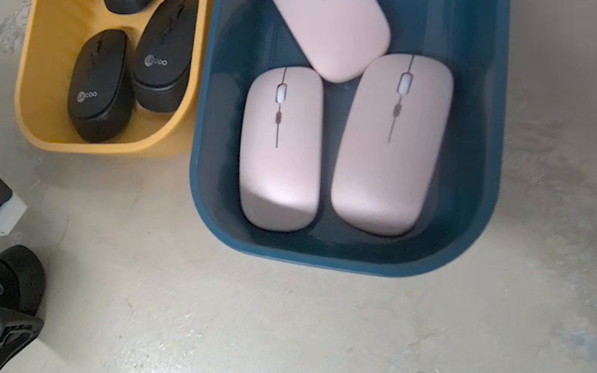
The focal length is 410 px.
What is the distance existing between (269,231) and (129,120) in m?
0.15

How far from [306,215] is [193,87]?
109 mm

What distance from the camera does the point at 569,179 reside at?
27.5cm

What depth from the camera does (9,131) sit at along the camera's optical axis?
1.209 ft

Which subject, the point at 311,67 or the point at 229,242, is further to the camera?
the point at 311,67

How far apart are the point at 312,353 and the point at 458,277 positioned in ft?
0.33

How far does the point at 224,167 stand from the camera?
27.7 centimetres

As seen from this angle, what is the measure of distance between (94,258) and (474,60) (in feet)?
1.01

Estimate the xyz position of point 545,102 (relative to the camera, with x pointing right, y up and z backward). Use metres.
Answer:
(0.146, 0.048, -0.285)

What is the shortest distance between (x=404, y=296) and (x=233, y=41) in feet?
0.64

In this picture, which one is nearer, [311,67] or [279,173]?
[279,173]

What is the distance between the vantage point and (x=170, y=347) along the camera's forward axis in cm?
29.8

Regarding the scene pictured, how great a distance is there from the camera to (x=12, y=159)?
36.1cm

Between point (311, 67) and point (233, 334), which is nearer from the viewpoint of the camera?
point (233, 334)

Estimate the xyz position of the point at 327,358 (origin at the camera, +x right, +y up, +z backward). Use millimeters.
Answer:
(16, -105, -277)

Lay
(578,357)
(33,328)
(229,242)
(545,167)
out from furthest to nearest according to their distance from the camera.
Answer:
(33,328) → (545,167) → (578,357) → (229,242)

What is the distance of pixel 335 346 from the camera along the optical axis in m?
0.28

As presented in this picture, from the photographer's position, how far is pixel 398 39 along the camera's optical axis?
1.007ft

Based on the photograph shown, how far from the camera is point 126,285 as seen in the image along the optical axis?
12.34 inches

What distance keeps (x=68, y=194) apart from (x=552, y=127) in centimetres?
36.6

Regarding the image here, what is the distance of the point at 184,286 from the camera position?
304 mm

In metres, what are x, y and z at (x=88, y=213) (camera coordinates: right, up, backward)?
(-0.187, -0.022, -0.333)

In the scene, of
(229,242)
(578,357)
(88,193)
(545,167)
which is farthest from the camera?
(88,193)
